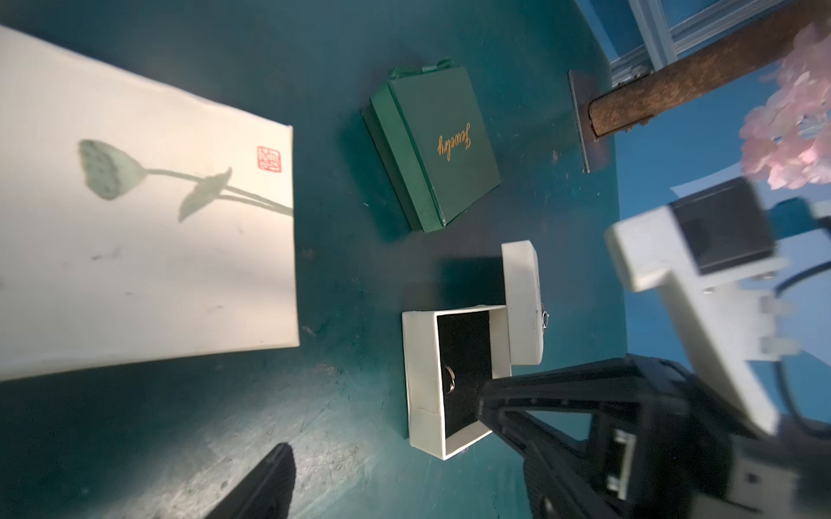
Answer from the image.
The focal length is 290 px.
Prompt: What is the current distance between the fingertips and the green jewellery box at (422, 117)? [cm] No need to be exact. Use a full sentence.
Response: Measured from the fingertips, the green jewellery box at (422, 117) is 16 cm away.

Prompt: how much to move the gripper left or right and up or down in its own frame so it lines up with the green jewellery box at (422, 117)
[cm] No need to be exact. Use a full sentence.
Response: To line the gripper up with the green jewellery box at (422, 117) in its own frame, it should move 1 cm right and 9 cm up.

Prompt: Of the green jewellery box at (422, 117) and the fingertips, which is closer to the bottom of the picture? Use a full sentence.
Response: The fingertips are nearer the bottom of the picture than the green jewellery box at (422, 117).

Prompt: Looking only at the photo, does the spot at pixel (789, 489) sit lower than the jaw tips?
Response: Yes.

